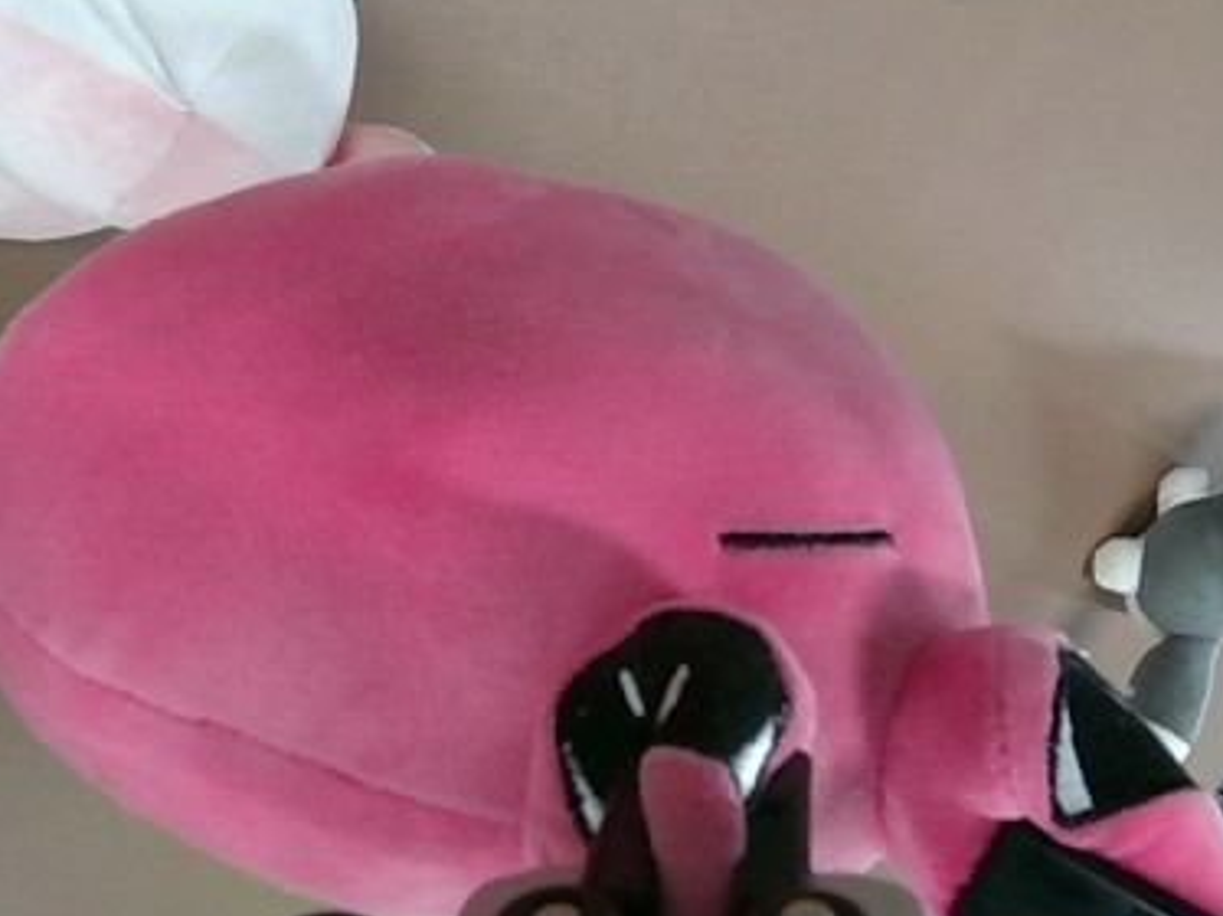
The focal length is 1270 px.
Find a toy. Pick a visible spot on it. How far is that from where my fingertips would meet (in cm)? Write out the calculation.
Where the fingertips would meet: pixel (712, 869), depth: about 16.4 cm
Toy: pixel (413, 505), depth: about 18.0 cm
Forward = object depth - fingertip depth = 18.0 - 16.4 = 1.6 cm
Right of the fingertips: about -4.4 cm
Down from the fingertips: about -4.6 cm
Distance = sqrt(forward^2 + right^2 + down^2) = sqrt(1.6^2 + (-4.4)^2 + (-4.6)^2) = 6.6 cm
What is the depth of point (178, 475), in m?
0.181
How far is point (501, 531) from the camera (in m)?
0.180
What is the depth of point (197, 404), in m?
0.183
